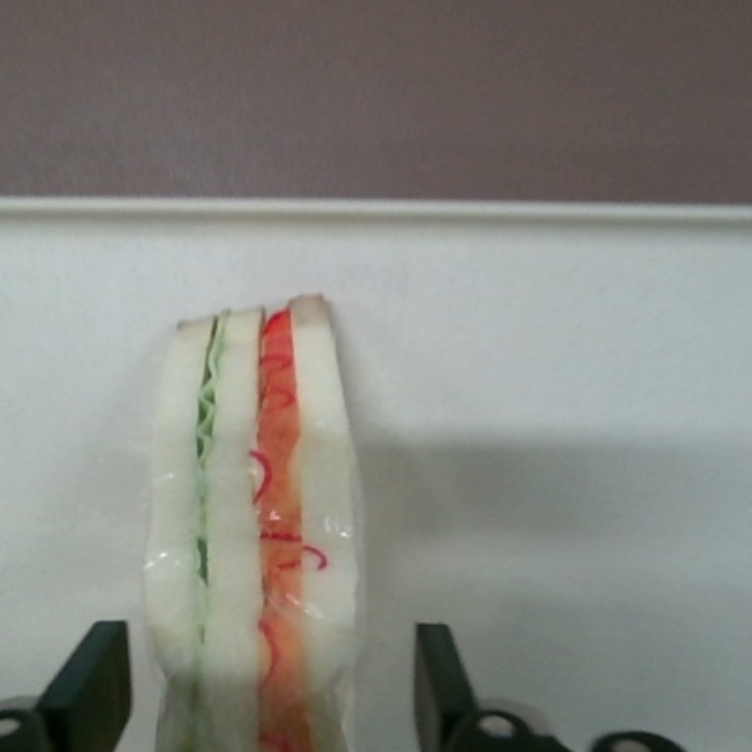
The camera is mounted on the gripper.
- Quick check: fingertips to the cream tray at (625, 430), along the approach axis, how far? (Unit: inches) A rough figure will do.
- 3 in.
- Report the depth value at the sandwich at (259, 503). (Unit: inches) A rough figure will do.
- 6 in.
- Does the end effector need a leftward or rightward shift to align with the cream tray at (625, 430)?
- Right, no doubt.
